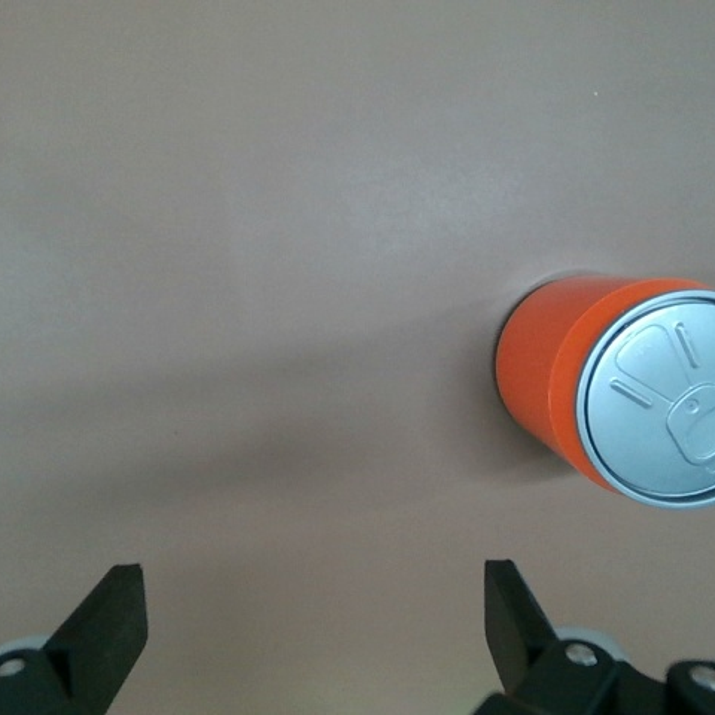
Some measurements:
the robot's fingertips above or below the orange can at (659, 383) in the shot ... Below.
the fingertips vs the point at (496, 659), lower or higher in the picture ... Higher.
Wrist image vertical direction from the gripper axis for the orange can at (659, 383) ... Up.
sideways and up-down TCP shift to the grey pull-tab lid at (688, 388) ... 25.9 cm right, 0.9 cm up.
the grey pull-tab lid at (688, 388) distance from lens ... 41.9 cm.
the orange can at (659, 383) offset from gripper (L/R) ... 23.6 cm right.
